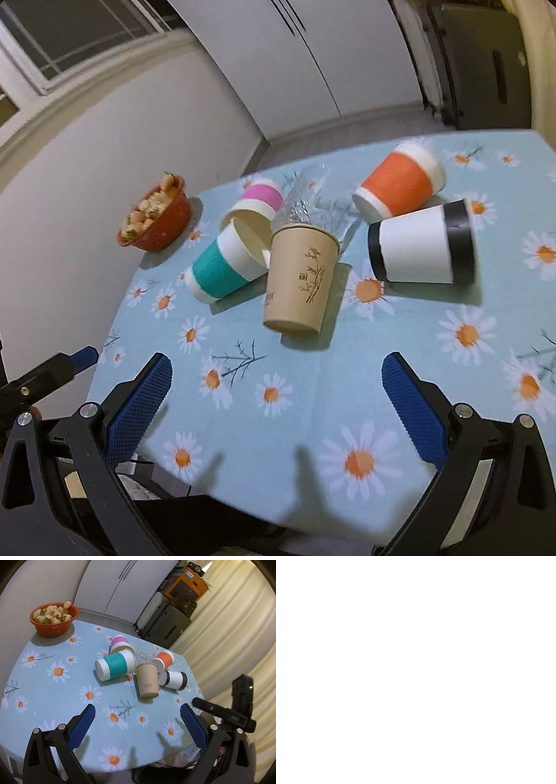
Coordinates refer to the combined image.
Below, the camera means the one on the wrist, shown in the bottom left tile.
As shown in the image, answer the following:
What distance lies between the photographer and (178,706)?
357 mm

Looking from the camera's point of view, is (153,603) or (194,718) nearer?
(194,718)

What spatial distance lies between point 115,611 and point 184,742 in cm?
162.6

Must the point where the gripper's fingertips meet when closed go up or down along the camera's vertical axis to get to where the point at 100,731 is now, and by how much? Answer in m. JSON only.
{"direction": "down", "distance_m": 0.082}

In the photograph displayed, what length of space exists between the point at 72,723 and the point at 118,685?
217 millimetres

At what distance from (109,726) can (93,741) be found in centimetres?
5.2

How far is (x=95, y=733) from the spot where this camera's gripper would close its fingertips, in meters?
0.13

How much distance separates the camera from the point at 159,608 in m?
1.10

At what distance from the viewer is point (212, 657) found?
0.88m

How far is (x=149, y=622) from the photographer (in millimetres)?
1275

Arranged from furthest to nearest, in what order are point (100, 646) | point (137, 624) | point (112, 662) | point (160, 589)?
point (137, 624) → point (160, 589) → point (100, 646) → point (112, 662)

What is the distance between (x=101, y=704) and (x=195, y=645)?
1184 mm

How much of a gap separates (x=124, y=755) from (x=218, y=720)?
412mm

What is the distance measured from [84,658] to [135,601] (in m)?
1.39

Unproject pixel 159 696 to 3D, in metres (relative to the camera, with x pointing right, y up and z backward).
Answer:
(0.070, -0.071, -0.341)

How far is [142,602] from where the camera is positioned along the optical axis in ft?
4.18

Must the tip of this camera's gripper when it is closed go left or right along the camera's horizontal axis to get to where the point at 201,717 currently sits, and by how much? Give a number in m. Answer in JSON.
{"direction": "right", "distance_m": 0.059}

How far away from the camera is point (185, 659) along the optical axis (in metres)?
1.18

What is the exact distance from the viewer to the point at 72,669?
9.41 inches

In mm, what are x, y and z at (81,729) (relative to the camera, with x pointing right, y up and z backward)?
(-50, -48, -76)

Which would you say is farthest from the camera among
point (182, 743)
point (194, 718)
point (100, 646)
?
point (100, 646)

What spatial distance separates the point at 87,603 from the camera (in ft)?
3.65

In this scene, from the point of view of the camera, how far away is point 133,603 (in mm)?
1259

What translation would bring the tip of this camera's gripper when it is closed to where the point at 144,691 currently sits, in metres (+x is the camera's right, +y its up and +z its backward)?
(0.015, -0.007, -0.141)

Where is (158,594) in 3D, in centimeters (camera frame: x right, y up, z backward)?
(27.6, 109.4, -111.2)

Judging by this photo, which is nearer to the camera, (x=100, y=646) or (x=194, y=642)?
(x=100, y=646)
